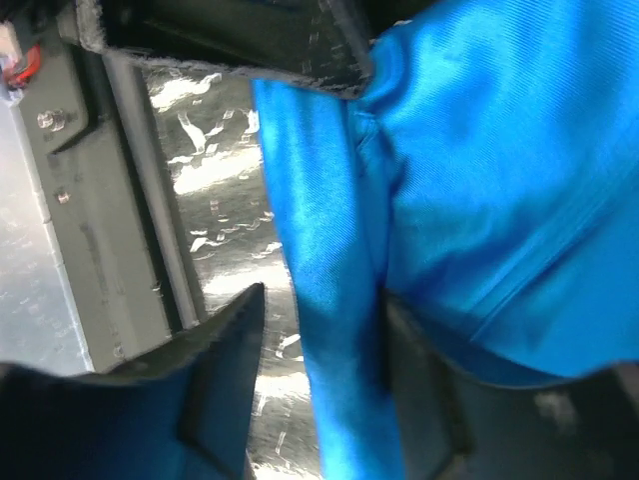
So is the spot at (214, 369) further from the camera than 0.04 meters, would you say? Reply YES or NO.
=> YES.
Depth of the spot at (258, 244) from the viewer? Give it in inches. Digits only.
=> 7.4
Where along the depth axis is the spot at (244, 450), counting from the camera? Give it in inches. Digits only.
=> 4.4
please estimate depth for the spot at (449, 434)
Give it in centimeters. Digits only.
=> 6.6
